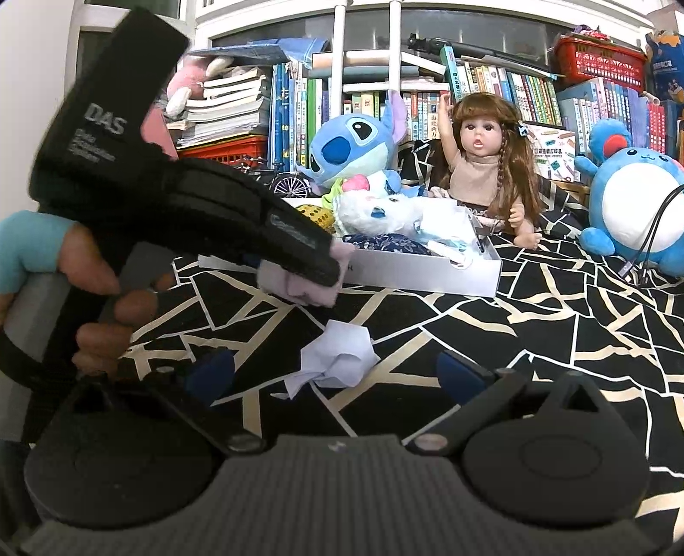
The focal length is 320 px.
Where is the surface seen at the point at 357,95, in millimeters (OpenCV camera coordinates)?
(32, -357, 555)

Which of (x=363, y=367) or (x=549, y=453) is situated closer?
(x=549, y=453)

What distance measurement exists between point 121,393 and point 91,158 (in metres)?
0.079

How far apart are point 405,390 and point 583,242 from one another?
41.0cm

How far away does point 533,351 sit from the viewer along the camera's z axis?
0.631 ft

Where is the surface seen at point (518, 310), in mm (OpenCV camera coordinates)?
(149, 28, 241)

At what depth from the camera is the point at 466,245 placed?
1.152 ft

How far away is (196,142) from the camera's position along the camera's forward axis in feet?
1.962

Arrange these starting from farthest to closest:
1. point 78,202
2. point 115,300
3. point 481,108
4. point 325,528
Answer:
point 481,108 → point 115,300 → point 78,202 → point 325,528

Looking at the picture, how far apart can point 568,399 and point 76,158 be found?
174mm

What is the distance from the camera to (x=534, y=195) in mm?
392

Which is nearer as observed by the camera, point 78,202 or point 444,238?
point 78,202

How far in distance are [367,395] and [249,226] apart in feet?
0.359

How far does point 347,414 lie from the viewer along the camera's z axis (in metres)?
0.153

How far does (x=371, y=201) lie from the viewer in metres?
0.320

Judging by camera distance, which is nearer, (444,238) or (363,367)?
(363,367)

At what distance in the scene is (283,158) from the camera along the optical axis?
61.0 cm

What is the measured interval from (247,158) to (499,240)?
18.96 inches

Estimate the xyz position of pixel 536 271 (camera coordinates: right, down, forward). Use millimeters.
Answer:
(220, -7, 315)

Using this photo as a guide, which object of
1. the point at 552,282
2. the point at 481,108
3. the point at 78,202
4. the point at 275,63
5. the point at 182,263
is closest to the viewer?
the point at 78,202

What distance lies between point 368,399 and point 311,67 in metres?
0.640

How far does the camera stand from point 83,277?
0.308 ft

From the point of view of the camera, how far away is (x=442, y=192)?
51.0 cm
